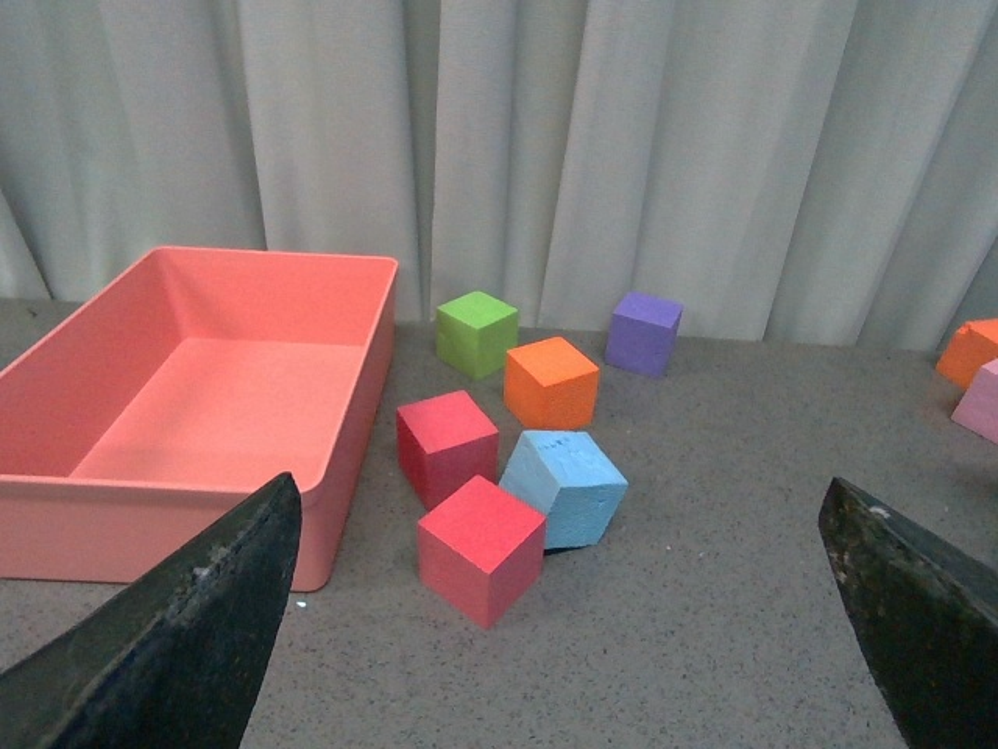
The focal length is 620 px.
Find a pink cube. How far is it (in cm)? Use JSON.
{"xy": [479, 542], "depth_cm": 37.8}
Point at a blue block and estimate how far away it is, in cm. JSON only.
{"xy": [555, 472], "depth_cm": 41.6}
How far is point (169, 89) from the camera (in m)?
0.587
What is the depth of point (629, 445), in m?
0.555
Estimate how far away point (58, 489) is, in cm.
34.4
